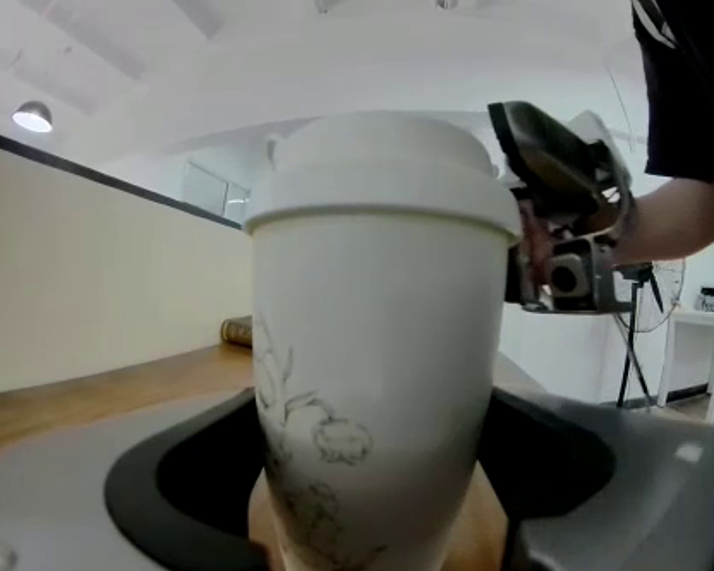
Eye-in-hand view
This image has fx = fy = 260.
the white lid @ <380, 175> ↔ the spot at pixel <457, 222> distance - 25 mm.
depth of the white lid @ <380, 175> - 66 mm.
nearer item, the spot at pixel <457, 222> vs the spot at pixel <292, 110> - The spot at pixel <457, 222>.
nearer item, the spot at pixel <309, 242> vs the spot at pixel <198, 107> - The spot at pixel <309, 242>.
